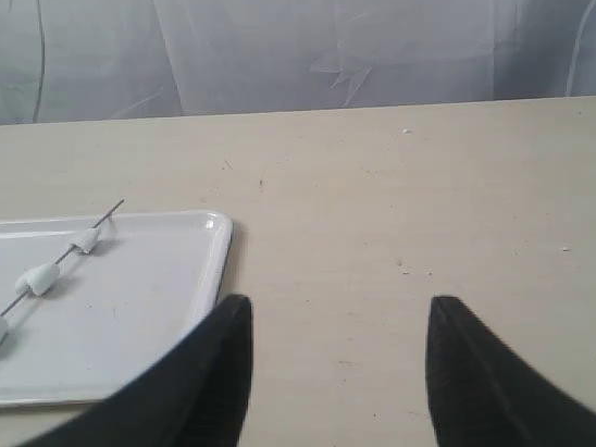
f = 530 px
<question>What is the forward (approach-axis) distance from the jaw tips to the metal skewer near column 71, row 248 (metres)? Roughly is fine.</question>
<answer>About 0.30m, forward only.</answer>
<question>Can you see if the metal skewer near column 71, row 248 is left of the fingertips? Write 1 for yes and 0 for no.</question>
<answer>1</answer>
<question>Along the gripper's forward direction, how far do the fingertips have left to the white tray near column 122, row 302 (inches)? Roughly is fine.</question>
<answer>9in more.</answer>
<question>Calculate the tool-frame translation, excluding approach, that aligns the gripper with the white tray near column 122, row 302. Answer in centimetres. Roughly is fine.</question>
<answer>It's 16cm to the left and 14cm down.</answer>
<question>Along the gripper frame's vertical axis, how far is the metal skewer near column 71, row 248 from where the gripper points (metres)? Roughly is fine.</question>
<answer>Go 0.13m down.</answer>
